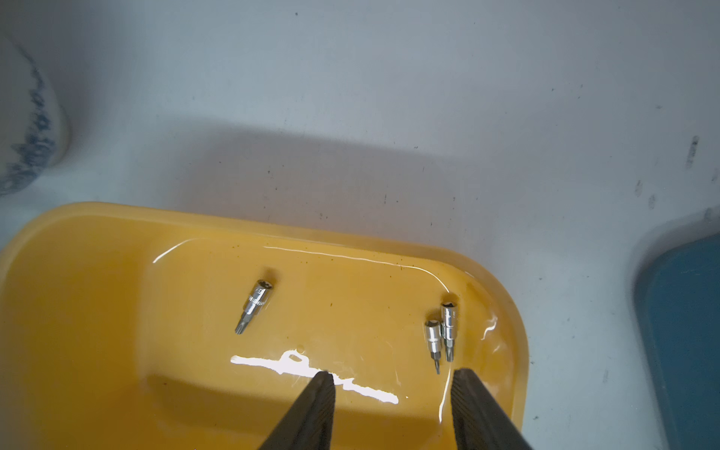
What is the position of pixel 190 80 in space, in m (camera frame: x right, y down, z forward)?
(-0.123, -0.097, 0.173)

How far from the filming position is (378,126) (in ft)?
0.581

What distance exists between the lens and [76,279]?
0.477 feet

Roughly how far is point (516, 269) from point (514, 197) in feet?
0.160

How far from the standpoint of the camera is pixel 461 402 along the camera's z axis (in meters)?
0.080

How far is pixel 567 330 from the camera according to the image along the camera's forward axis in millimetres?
183

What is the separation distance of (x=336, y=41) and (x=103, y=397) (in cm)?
27.3

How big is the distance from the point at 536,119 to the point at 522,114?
0.033ft

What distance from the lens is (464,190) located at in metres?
0.179

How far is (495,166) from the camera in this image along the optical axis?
179mm

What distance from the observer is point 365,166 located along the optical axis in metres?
0.178

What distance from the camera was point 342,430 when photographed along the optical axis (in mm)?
181

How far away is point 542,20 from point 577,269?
0.166m

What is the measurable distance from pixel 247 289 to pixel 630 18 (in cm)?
32.2

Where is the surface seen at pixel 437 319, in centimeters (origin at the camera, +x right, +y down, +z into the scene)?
(4.8, 5.8, 17.9)

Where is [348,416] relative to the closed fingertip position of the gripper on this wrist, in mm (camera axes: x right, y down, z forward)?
(-20, 73, 87)

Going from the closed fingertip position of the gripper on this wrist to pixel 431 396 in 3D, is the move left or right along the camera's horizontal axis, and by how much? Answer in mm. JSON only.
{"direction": "right", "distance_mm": 39}

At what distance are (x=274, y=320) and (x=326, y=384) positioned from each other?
0.366ft

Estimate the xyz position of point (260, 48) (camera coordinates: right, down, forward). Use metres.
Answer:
(-0.075, -0.118, 0.173)

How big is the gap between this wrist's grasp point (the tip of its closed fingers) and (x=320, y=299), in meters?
0.093

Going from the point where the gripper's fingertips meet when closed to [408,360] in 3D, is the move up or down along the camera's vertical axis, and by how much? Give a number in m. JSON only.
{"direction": "down", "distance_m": 0.035}

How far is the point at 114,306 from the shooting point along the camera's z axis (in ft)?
0.547
